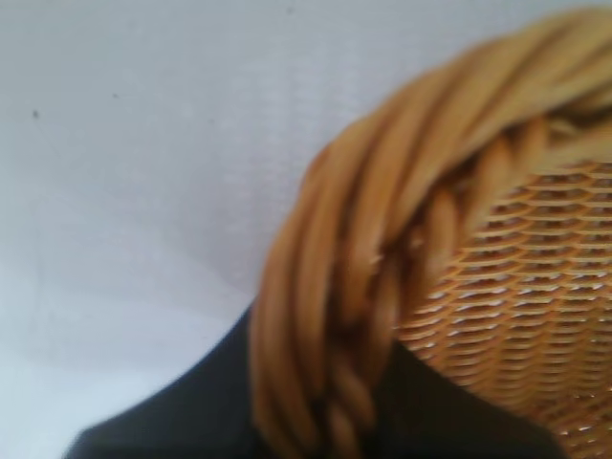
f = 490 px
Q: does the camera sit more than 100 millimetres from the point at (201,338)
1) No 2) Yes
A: 2
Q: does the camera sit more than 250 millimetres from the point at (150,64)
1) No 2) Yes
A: 1
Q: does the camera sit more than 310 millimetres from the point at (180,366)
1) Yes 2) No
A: 2
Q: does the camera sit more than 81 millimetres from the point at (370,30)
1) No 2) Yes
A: 2
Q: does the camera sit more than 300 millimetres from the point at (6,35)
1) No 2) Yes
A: 1
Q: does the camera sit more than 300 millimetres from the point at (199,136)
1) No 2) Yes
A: 1
